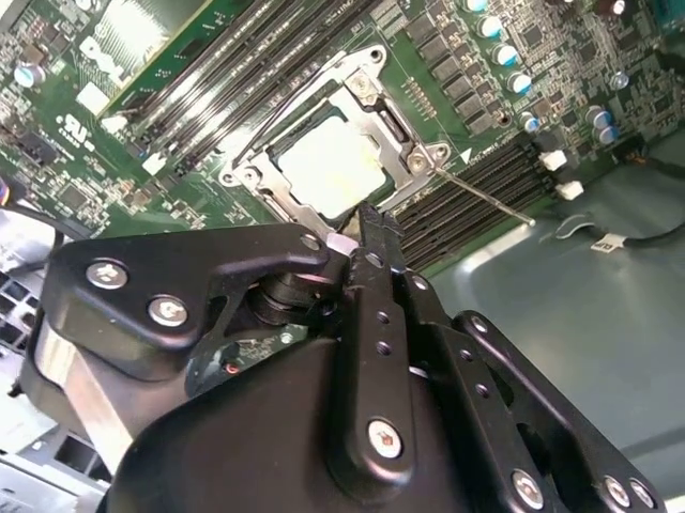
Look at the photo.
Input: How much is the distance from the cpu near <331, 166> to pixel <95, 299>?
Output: 15.6 cm
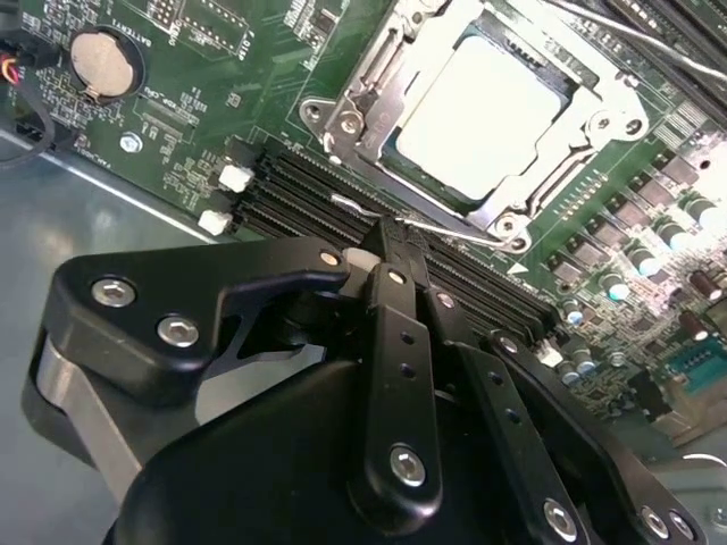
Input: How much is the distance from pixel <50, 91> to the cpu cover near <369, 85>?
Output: 11.3 cm
